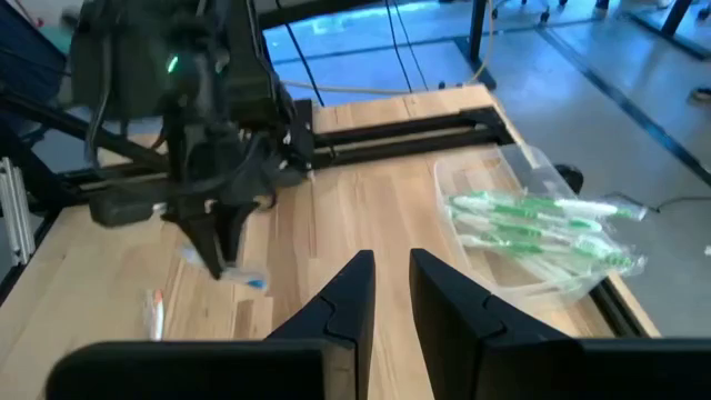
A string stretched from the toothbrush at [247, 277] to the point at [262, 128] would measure 21.3 cm.
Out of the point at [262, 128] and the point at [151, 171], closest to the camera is the point at [262, 128].
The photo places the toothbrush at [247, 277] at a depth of 46.2 cm.
